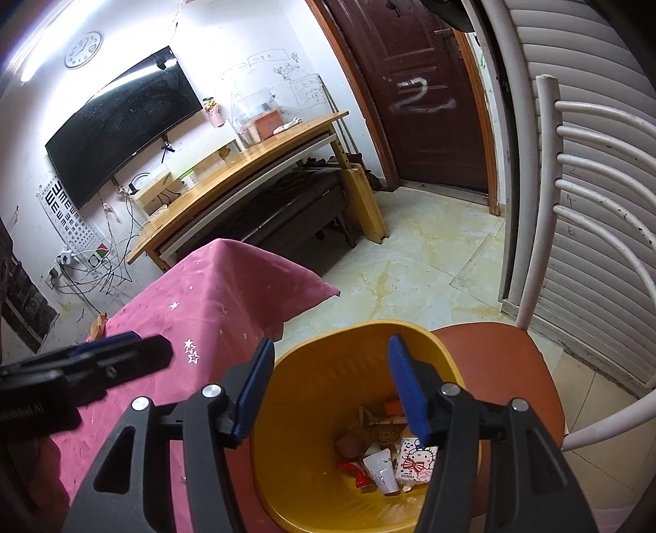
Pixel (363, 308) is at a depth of 1.128 m.
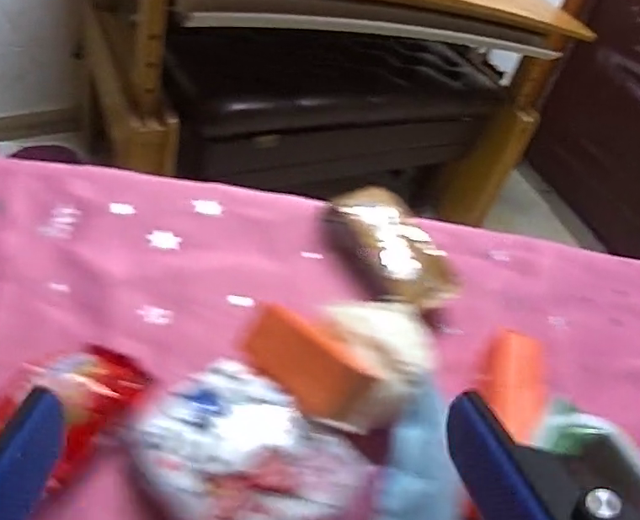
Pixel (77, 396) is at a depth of 0.158 m.
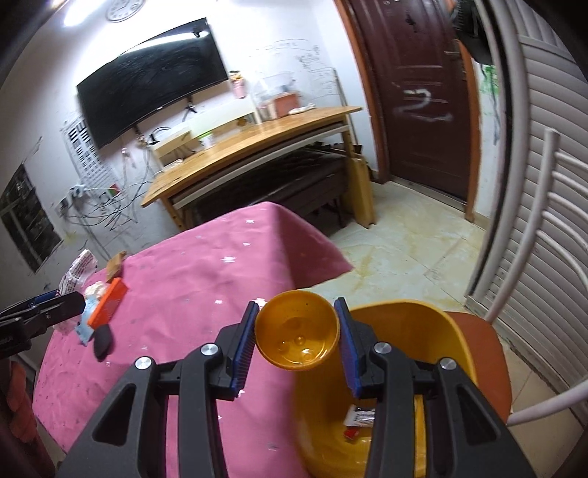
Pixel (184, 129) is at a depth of 1.132 m.
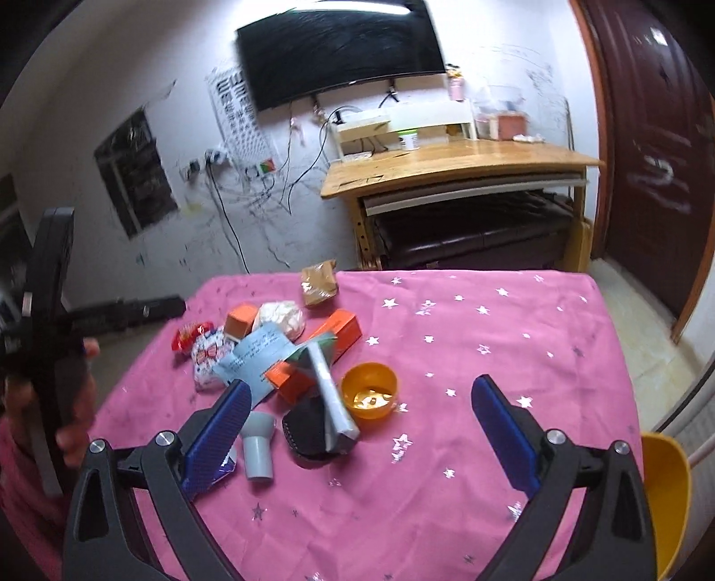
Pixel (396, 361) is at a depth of 0.216 m.
